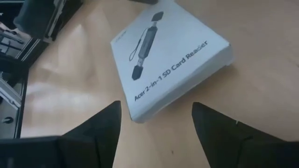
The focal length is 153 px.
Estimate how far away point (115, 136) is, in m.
0.079
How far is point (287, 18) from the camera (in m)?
0.101
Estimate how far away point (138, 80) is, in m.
0.127
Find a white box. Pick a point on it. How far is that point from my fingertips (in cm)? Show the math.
Where the fingertips would meet: pixel (163, 109), depth: about 10.9 cm
White box: pixel (168, 55), depth: about 12.0 cm
Ahead = object depth - fingertip depth = 12.0 - 10.9 = 1.1 cm
Right of the fingertips: about 0.5 cm
Down from the fingertips: about -4.1 cm
Total distance = sqrt(ahead^2 + right^2 + down^2) = sqrt(1.1^2 + 0.5^2 + (-4.1)^2) = 4.3 cm
